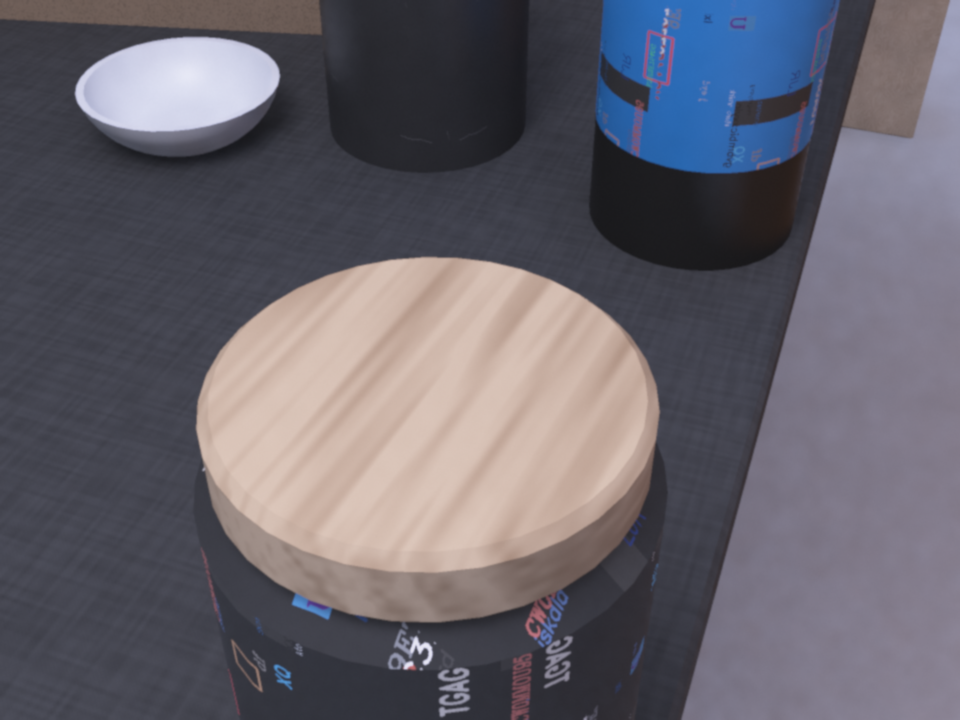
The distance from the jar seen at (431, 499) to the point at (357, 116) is 0.32 m.
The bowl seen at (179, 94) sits 0.51 m from the camera.
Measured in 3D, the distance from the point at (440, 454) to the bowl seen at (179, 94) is 0.37 m.
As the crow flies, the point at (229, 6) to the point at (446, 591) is 0.45 m.
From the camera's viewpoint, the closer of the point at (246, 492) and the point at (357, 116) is the point at (246, 492).
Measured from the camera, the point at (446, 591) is 0.17 m away.
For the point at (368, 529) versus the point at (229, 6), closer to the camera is the point at (368, 529).
